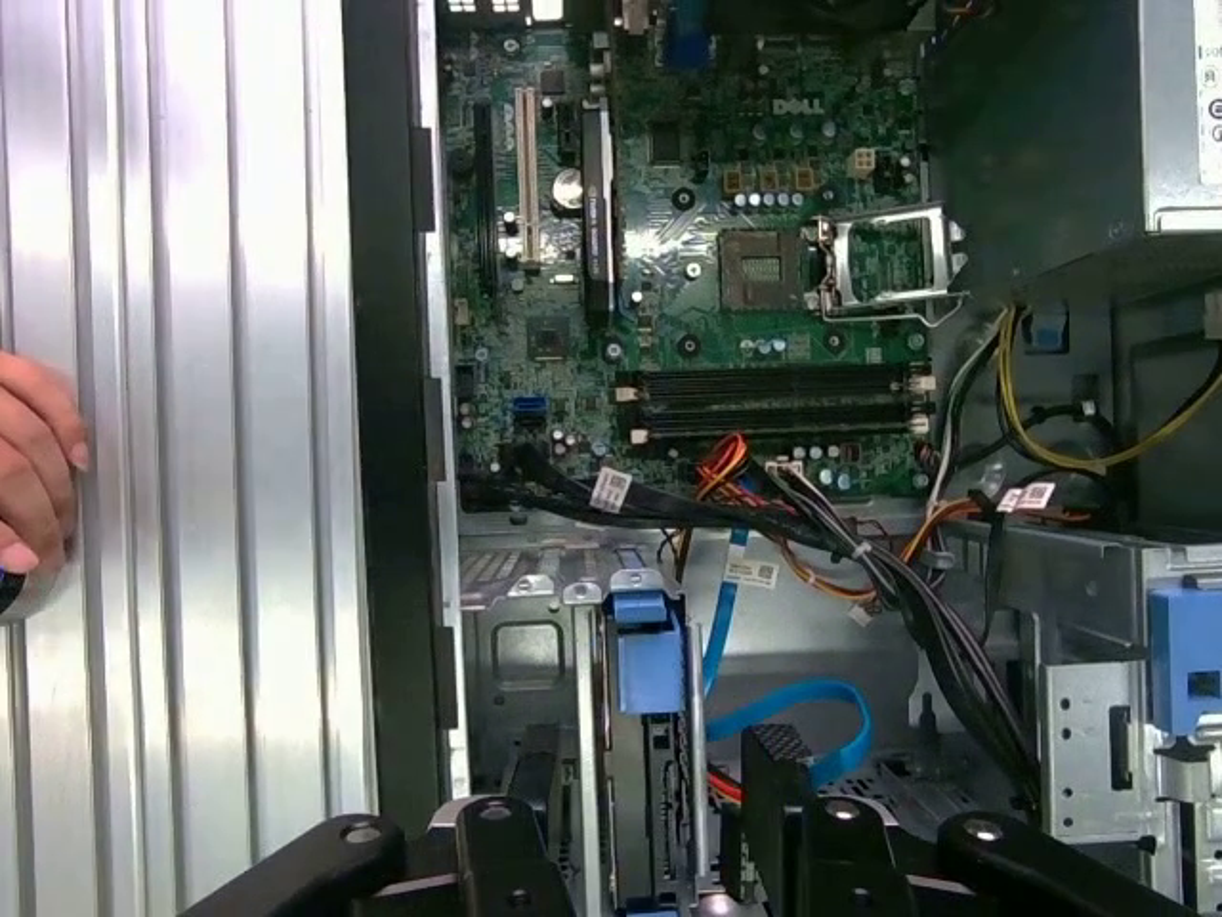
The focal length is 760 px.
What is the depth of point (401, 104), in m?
0.223
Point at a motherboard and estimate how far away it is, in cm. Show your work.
Position in the image: (638, 199)
Endpoints: (686, 69), (686, 486)
Apparent span = 486 - 69 = 417 px
True span: about 21.1 cm
Distance from the camera = focal length * true span / apparent span = 760 * 21.1 / 417 = 38.5 cm
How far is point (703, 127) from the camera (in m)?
0.384
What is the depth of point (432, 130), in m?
0.229
